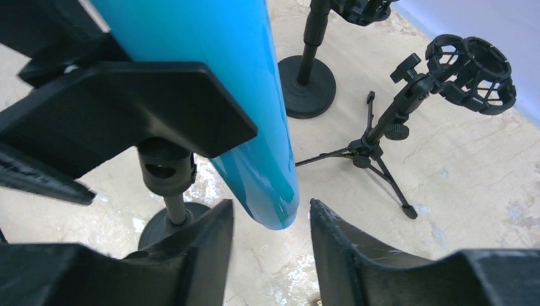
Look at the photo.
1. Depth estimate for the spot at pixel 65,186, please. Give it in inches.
3.4 inches
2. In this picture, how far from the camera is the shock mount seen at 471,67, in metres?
0.246 metres
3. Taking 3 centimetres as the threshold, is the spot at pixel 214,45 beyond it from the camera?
yes
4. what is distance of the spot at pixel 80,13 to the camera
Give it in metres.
0.086 metres
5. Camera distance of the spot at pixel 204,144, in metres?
0.088 metres
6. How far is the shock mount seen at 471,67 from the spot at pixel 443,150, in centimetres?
20.5 centimetres
